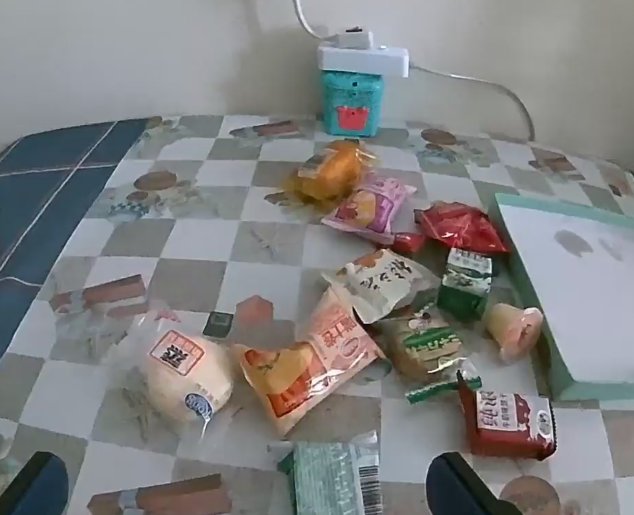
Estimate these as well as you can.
I want to know how far the spot at pixel (153, 92) is from the round white bun seen at (181, 373). -> 20.3 in
I want to know how far the pale green wrapped pack seen at (334, 494) is from the orange bag seen at (288, 378). -> 3.1 in
I want to know how far the spot at pixel (497, 423) is from the spot at pixel (120, 407). -> 10.3 in
I want to know how far the spot at pixel (10, 170) is from the spot at pixel (275, 511). -> 24.4 in
I want to know how far the spot at pixel (266, 372) is from the spot at pixel (252, 410). -> 1.4 in
Give me the range from the camera to the spot at pixel (497, 423). -> 9.7 in
nearer the camera? the round white bun seen at (181, 373) or the pale green wrapped pack seen at (334, 494) -> the pale green wrapped pack
The orange bag seen at (288, 378) — depth? -> 10.1 in
